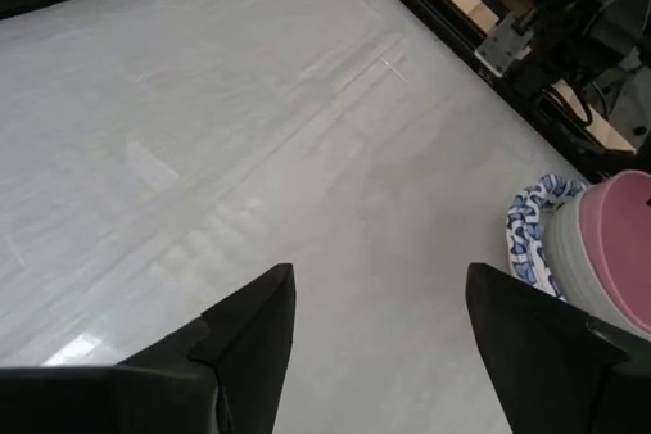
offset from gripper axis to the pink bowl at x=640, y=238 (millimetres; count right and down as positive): (272, 102)
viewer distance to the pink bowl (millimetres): 391
